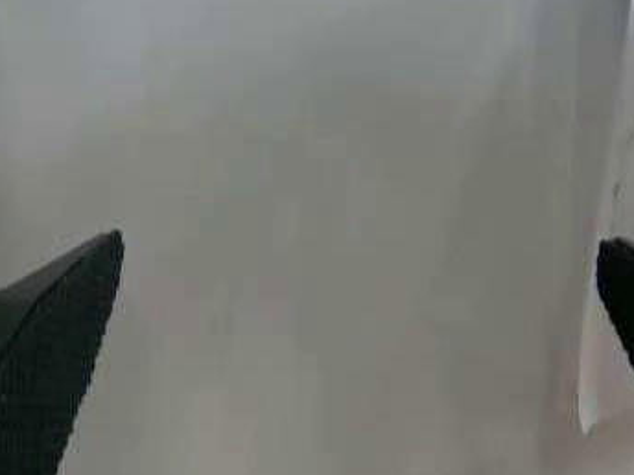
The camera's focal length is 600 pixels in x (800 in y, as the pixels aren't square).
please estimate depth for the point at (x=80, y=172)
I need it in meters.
The depth is 0.492 metres.
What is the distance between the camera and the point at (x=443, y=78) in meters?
Around 0.468 metres.
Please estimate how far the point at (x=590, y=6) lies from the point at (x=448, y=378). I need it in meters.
Best guess: 0.254 metres.
